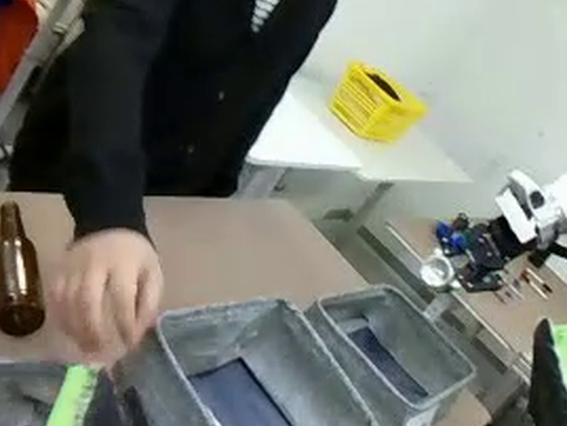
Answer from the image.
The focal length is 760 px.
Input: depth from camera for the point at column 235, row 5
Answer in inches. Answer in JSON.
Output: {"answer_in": 43}
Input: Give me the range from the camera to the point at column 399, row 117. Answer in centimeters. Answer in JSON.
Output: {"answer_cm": 257}
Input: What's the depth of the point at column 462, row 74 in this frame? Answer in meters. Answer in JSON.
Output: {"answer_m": 3.76}
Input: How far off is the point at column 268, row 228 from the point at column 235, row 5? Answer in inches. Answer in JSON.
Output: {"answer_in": 17}
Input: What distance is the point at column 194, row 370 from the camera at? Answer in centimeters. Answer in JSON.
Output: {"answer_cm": 89}
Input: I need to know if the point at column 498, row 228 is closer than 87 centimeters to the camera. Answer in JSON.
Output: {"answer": false}
